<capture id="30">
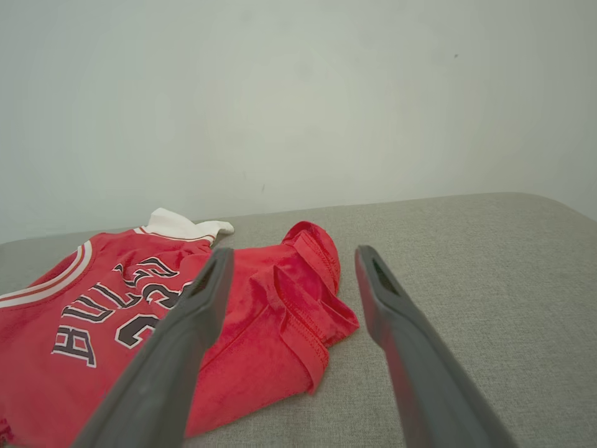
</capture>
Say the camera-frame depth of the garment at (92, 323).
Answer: The garment at (92, 323) has a depth from the camera of 263 millimeters.
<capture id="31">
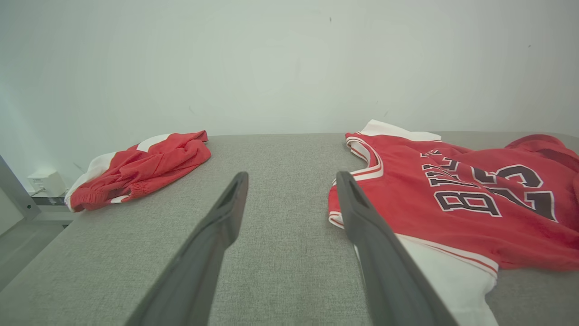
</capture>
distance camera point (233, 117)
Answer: Relative to the camera, point (233, 117) sits at a depth of 648 millimeters.
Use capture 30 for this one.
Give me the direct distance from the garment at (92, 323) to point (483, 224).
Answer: distance from the garment at (92, 323) to point (483, 224) is roughly 433 millimeters
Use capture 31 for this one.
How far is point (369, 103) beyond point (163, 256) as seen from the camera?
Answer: Point (369, 103) is farther from the camera than point (163, 256) by 410 millimeters.
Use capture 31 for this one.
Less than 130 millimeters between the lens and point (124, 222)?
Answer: nope
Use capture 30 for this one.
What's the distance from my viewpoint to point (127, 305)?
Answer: The range from the camera to point (127, 305) is 298 millimeters.
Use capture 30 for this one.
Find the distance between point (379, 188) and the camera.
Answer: The photo places point (379, 188) at a depth of 633 millimeters.
